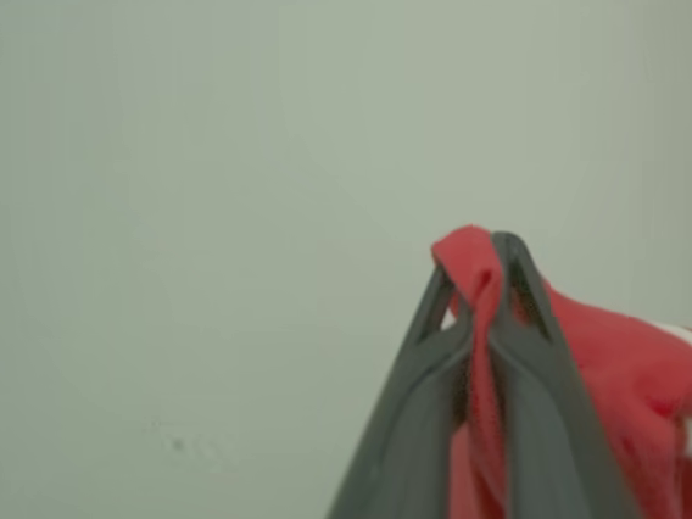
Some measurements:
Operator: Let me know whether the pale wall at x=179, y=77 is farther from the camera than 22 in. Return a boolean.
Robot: false
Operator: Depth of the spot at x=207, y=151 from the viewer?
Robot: 0.391 m
